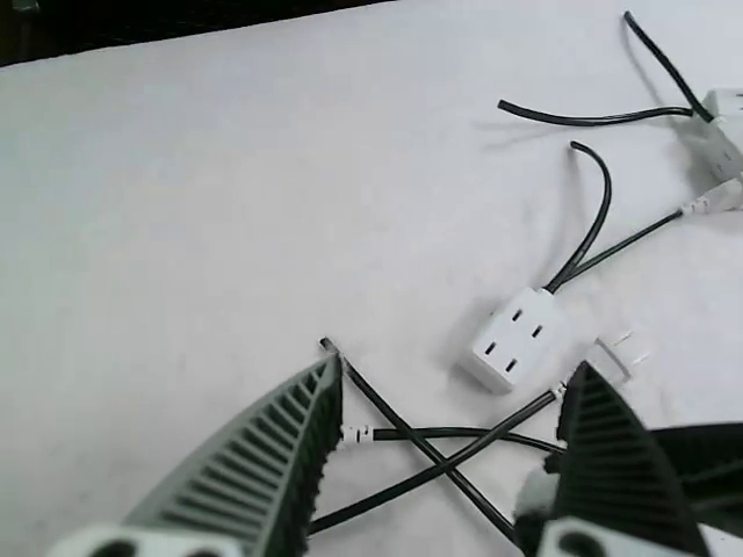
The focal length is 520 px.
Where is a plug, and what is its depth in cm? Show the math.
Position in the image: (517, 335)
Edge pixels: (480, 381), (551, 295)
Apparent span = √((551 − 480)² + (381 − 295)²) = 112 px
Real span ≈ 5.9 cm
Depth = focal length × real span / apparent span = 520 × 5.9 / 112 = 27.4 cm
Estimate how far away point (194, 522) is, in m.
0.08
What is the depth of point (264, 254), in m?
0.30
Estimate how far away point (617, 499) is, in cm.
8.4
